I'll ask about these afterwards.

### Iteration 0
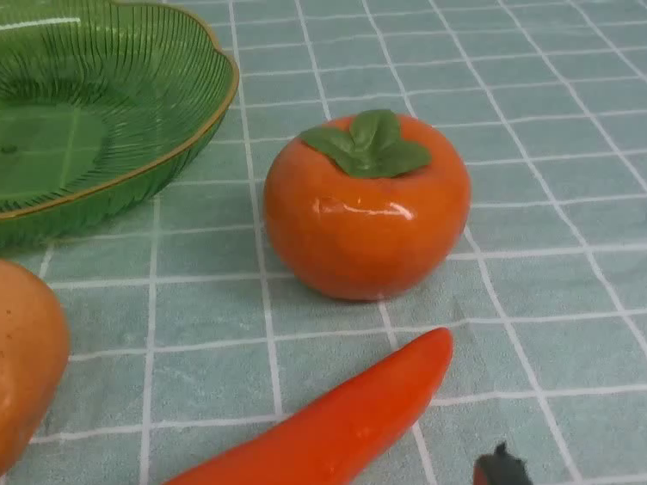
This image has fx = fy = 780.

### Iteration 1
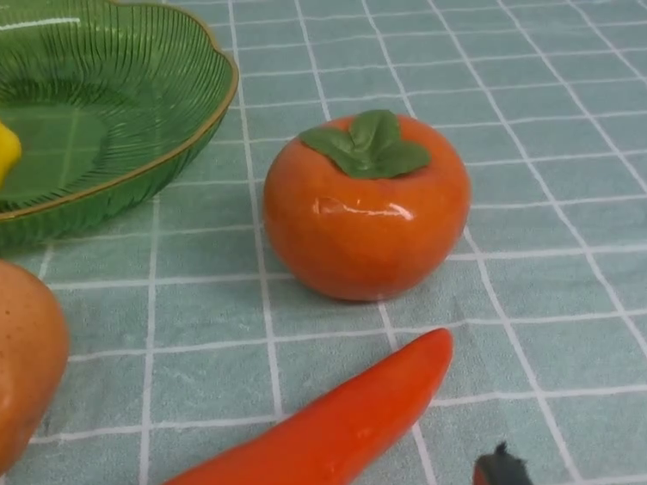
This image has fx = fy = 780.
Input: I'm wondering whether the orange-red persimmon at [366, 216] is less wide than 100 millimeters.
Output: Yes.
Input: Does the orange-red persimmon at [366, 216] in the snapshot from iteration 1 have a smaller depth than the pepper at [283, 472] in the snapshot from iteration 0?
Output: No.
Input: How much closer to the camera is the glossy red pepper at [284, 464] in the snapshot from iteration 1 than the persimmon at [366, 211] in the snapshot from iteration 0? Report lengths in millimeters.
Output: 52 millimeters.
